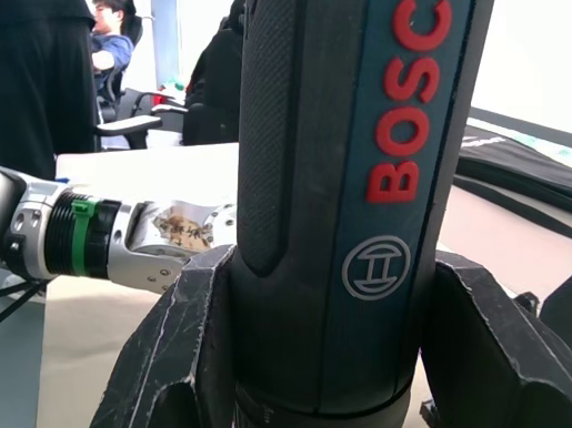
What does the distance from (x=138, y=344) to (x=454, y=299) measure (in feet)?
0.165

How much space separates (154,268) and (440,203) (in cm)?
23.8

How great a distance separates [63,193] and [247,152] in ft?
0.863

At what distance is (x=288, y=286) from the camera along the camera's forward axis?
2.66 inches

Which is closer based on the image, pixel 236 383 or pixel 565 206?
pixel 236 383

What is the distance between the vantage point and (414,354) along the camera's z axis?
3.17 inches

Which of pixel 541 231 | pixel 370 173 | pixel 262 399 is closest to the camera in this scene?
pixel 370 173

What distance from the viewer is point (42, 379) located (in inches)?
11.01

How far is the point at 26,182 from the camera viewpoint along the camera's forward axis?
0.964 ft

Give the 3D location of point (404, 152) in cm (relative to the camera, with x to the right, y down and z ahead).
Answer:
(1.7, -0.9, 6.0)

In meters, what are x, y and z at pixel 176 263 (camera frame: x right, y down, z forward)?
(-0.068, 0.031, 0.275)

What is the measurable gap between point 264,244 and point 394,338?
1.09 inches

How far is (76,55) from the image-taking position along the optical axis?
1.137 meters

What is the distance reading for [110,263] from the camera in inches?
10.89

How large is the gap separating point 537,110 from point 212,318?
3.312 ft

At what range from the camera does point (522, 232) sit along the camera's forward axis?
512 millimetres

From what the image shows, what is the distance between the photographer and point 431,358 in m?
0.081

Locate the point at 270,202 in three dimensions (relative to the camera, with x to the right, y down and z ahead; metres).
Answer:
(-0.002, -0.002, 0.065)

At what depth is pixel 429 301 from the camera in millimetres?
78

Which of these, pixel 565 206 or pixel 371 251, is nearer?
pixel 371 251

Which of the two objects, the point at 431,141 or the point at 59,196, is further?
the point at 59,196

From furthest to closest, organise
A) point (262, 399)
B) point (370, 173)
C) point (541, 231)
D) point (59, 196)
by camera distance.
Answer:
point (541, 231)
point (59, 196)
point (262, 399)
point (370, 173)
